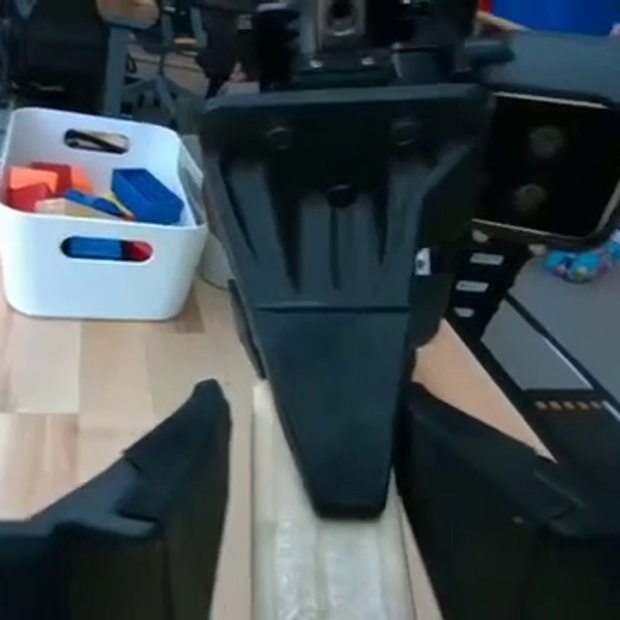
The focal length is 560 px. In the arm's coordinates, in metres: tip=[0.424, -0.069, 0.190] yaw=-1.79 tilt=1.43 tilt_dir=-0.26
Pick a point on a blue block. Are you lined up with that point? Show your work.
Blue block: at (145, 197)
Where the gripper would land, going straight down: (308, 412)
Gap right in the picture ~ -0.082 m
Gap up in the picture ~ 0.337 m
Picture right, in the arm's axes = (cos(yaw), sin(yaw)) = (cos(-1.79), sin(-1.79)) = (-0.217, -0.976)
Picture up, in the arm's axes = (-sin(yaw), cos(yaw)) = (0.976, -0.217)
Move = gap right * picture right + gap up * picture up = -0.082 * (-0.217, -0.976) + 0.337 * (0.976, -0.217) = (0.347, 0.007) m
Goal = tip + move = (0.424, -0.069) + (0.347, 0.007) = (0.771, -0.062) m
Length of the move = sqrt(0.347**2 + 0.007**2) = 0.347 m
Lined up (within 0.02 m)? 0.347 >= 0.02, so no
